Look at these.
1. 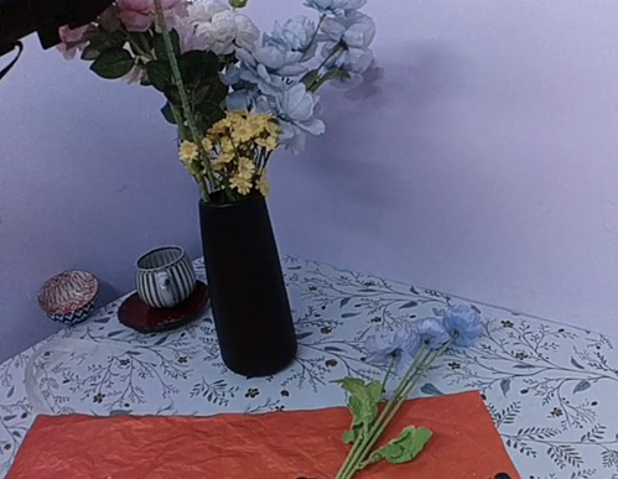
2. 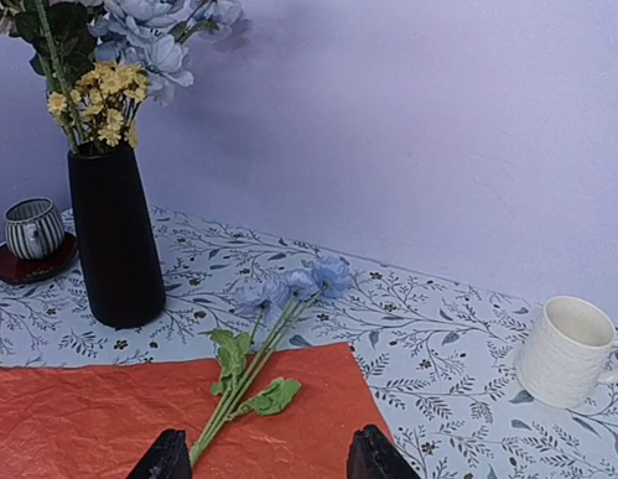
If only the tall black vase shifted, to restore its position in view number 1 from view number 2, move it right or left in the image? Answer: right
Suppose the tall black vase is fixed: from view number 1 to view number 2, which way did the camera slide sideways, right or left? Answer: right
